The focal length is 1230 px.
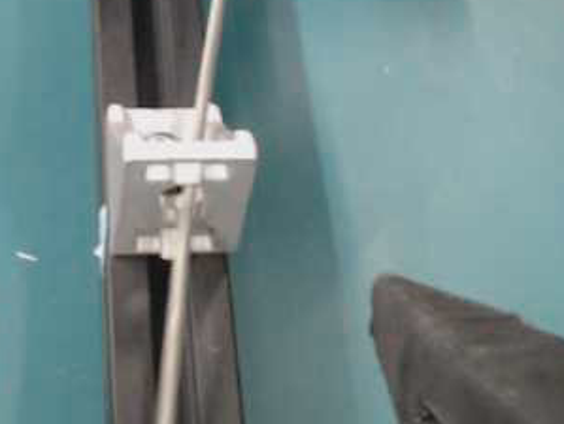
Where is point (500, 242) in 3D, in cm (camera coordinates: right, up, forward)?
(4.4, -0.6, 25.2)

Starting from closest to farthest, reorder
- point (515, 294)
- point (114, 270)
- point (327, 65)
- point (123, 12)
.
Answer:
point (114, 270) < point (123, 12) < point (515, 294) < point (327, 65)

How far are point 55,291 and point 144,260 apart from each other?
4.2cm

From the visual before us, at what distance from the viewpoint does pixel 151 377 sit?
0.183 metres

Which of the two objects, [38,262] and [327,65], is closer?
[38,262]

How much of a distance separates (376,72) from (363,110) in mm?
11

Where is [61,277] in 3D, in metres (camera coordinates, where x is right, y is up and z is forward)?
(-0.042, -0.013, 0.231)

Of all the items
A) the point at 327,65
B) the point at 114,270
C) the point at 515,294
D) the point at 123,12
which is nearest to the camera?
the point at 114,270

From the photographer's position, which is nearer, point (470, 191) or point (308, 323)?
point (308, 323)

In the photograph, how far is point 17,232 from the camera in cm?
23.5

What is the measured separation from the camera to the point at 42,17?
26.6 centimetres

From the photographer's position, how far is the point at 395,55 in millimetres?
275

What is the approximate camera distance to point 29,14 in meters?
0.265

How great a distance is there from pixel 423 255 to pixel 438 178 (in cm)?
2.0

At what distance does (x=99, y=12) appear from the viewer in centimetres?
22.0

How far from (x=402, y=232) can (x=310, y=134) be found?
0.096 ft

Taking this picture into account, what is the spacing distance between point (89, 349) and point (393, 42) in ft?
0.335

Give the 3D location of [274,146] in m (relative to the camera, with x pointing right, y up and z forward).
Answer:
(-0.002, 0.014, 0.256)

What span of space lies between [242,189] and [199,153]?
0.036 feet

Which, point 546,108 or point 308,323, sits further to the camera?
point 546,108

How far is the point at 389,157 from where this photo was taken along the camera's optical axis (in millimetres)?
259

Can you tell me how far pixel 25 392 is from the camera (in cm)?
21.7

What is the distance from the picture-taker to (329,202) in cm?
25.0
